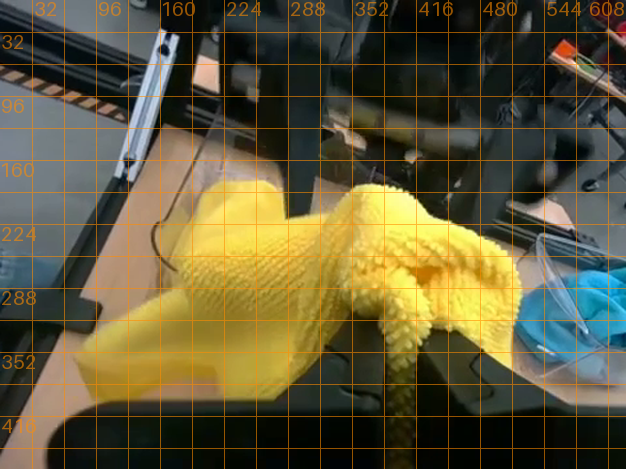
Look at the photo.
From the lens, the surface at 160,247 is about 38cm away.
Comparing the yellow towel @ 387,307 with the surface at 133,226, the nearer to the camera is the yellow towel @ 387,307.
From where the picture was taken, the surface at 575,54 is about 267cm away.
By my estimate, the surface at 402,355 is 8cm from the camera.
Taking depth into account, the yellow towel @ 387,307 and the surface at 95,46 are 55cm apart.
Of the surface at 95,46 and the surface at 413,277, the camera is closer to the surface at 413,277.
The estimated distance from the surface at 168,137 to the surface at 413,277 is 46cm.
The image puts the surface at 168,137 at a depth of 49cm.
